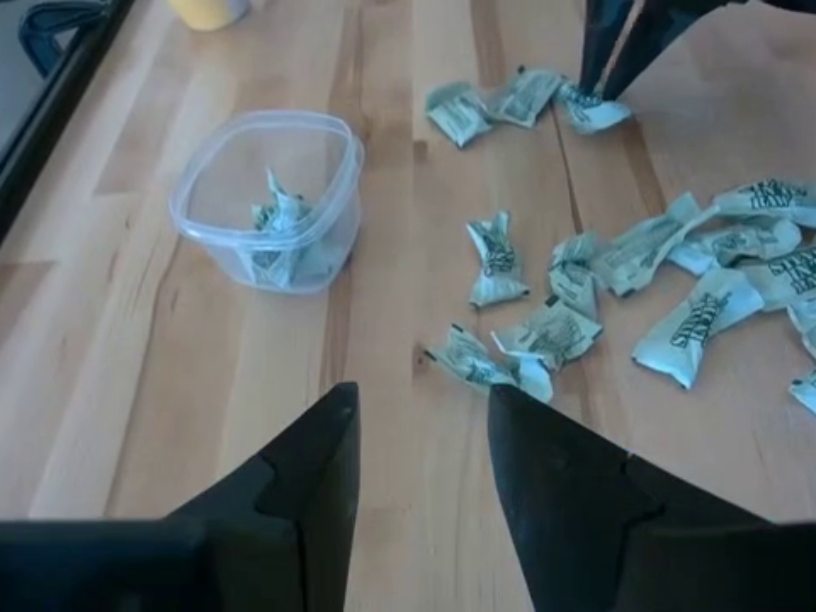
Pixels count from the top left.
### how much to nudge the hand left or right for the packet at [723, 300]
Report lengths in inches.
right: 5.4 inches

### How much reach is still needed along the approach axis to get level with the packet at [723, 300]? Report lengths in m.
roughly 0.125 meters

